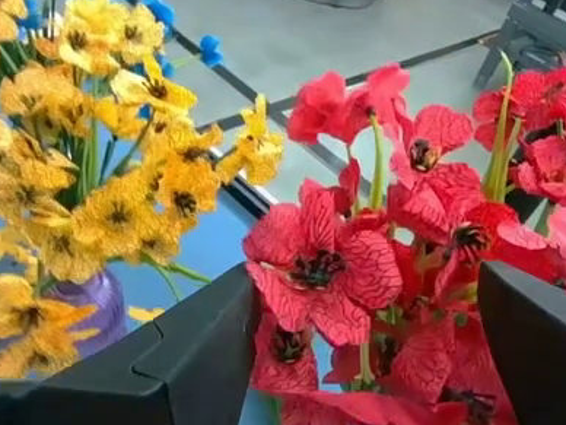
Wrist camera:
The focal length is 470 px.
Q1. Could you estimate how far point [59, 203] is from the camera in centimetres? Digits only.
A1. 21.3

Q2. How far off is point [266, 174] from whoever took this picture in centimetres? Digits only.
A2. 24.4

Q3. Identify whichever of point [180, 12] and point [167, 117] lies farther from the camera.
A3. point [180, 12]

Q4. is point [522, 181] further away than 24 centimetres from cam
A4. no

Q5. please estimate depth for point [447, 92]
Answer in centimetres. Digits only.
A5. 267.3

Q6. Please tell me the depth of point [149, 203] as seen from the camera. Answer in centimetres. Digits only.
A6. 20.0

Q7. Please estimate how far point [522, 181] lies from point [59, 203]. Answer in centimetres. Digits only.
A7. 18.6

